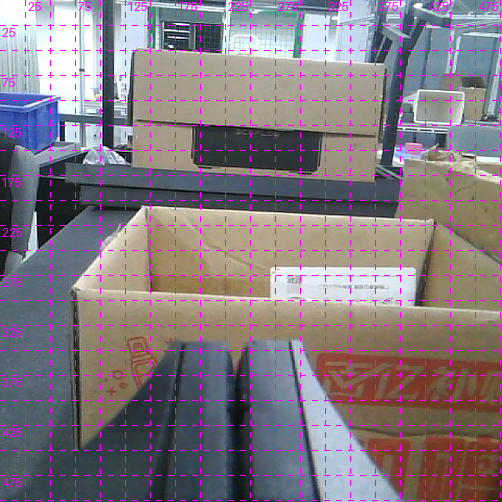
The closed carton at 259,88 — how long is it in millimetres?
About 477 millimetres.
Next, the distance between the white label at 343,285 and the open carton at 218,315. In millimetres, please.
About 149 millimetres.
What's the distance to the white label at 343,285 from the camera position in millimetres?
About 352 millimetres.
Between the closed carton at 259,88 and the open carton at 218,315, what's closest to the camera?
The open carton.
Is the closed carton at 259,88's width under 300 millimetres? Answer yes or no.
Yes.
